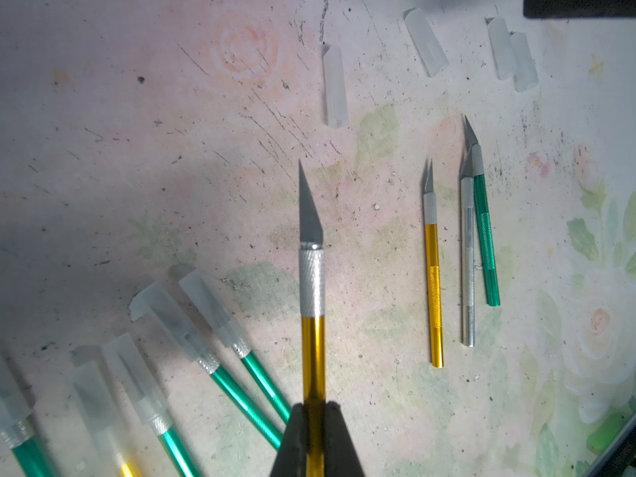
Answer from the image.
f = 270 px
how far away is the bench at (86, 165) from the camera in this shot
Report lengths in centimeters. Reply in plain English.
The distance from the camera to the bench at (86, 165) is 12.3 cm.

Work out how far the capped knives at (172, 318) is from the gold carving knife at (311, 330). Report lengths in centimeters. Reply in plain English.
The capped knives at (172, 318) and the gold carving knife at (311, 330) are 8.4 cm apart.

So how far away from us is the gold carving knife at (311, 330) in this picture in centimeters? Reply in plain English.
Along the camera's viewing axis, the gold carving knife at (311, 330) is 8.3 cm out.

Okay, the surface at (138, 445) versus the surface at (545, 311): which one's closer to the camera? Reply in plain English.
Of the two, the surface at (138, 445) and the surface at (545, 311), the one nearest the camera is the surface at (138, 445).

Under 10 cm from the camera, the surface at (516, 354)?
no

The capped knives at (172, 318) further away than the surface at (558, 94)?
no

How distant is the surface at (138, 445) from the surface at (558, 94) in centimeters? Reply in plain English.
The actual distance between the surface at (558, 94) and the surface at (138, 445) is close to 37.3 cm.

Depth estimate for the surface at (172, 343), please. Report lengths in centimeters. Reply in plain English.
The z-distance from the camera to the surface at (172, 343) is 12.9 cm.

